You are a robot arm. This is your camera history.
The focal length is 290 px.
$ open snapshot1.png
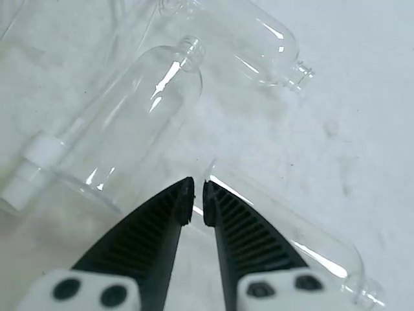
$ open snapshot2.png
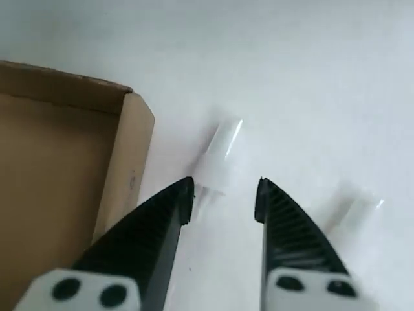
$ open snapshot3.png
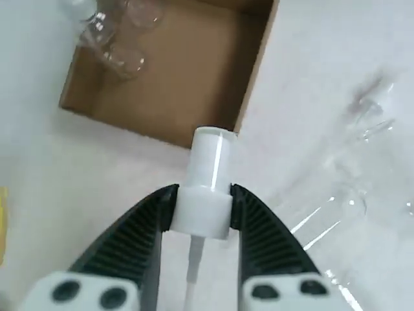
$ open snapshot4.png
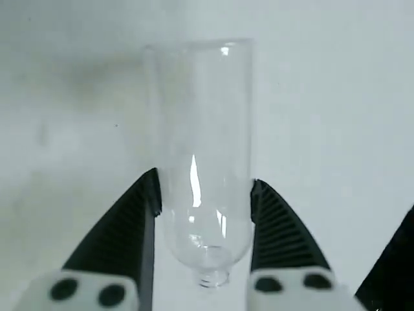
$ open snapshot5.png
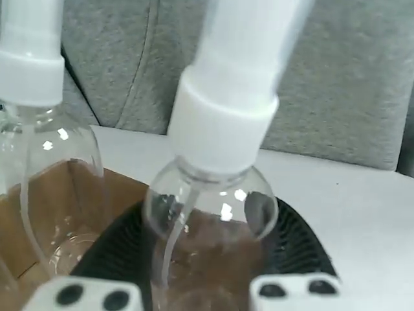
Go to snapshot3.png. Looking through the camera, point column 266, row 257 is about 9.0 cm away.
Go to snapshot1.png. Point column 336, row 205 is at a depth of 19.6 cm.
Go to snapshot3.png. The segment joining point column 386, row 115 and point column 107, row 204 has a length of 28.9 cm.
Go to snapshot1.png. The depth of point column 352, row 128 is 22.3 cm.
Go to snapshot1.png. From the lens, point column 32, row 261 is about 15.0 cm away.
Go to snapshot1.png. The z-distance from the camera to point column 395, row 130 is 23.2 cm.
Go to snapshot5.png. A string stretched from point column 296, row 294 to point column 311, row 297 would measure 0.4 cm.
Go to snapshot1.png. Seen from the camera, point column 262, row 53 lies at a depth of 23.0 cm.
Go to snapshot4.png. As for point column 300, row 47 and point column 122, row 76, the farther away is point column 300, row 47.
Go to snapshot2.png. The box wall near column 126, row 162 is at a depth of 13.3 cm.
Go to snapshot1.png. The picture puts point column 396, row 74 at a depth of 25.9 cm.
